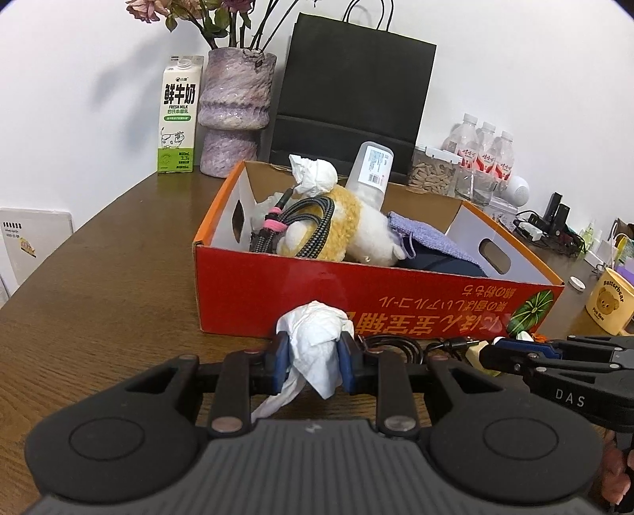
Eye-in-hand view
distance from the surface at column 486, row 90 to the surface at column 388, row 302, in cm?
65.9 centimeters
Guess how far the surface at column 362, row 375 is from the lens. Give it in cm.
9.9 centimeters
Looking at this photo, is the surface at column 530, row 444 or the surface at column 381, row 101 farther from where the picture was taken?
the surface at column 381, row 101
